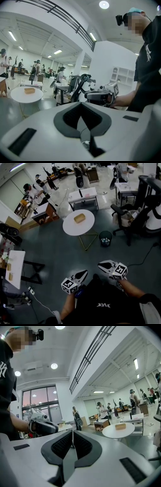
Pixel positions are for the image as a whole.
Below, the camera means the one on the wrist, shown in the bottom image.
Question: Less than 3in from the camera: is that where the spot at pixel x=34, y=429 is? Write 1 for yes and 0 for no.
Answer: 0

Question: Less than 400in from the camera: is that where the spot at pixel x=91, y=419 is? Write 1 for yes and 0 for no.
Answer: 1

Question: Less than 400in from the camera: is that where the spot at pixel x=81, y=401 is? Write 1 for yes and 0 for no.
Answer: 1

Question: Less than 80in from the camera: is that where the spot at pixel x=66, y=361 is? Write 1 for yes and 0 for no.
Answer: 0

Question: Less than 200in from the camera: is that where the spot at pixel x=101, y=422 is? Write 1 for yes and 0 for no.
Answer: 1

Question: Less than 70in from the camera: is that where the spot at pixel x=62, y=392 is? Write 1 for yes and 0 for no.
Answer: 0

